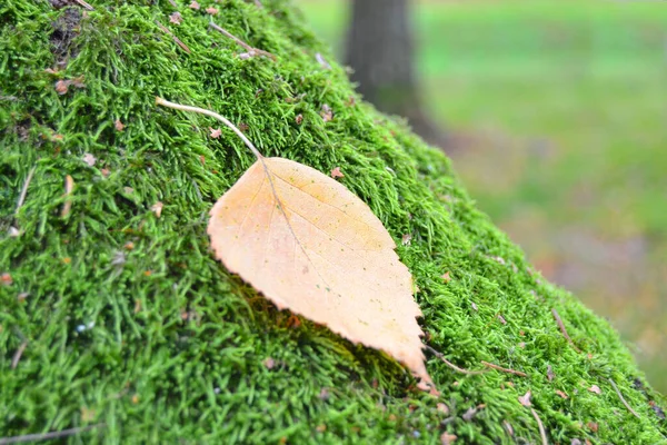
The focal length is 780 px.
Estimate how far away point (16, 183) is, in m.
0.135
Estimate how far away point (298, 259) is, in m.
0.134
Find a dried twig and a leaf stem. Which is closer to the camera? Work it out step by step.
Dried twig: pixel (242, 42), depth ≈ 17.0 cm
Leaf stem: pixel (215, 117), depth ≈ 14.9 cm
Depths: 14.9 < 17.0
Closer: leaf stem
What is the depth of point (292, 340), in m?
0.130
